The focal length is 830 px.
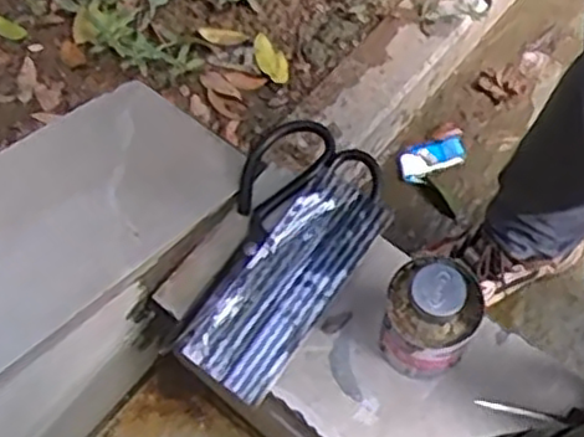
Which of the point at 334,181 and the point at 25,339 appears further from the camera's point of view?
the point at 334,181

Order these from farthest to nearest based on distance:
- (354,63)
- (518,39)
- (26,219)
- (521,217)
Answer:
(518,39), (354,63), (521,217), (26,219)

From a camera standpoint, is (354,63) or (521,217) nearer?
(521,217)

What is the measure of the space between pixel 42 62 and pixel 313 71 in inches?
13.22

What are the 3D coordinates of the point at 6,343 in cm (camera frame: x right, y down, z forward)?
(-18.3, 8.0, 53.7)

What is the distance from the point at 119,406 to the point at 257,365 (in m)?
0.164

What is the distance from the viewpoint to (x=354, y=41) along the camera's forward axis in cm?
108.7

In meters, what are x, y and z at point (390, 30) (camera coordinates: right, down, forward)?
(0.132, -0.251, 1.096)

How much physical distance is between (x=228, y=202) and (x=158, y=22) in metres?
0.473

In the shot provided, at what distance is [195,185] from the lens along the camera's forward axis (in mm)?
662

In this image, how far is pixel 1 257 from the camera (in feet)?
1.905

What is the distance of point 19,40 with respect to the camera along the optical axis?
101.2 centimetres

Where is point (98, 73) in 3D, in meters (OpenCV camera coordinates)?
(-0.236, -0.177, 1.007)

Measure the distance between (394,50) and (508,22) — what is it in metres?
0.238

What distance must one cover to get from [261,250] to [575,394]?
253mm

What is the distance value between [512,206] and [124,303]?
46.5 centimetres

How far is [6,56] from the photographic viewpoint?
0.991 meters

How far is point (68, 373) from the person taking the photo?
1.980 ft

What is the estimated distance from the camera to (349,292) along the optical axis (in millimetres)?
637

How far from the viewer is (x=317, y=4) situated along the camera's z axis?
1.119 m

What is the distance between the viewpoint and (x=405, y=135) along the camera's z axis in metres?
1.122

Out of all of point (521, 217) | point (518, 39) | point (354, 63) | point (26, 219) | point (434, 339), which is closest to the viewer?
point (434, 339)

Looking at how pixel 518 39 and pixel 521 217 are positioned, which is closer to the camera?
pixel 521 217
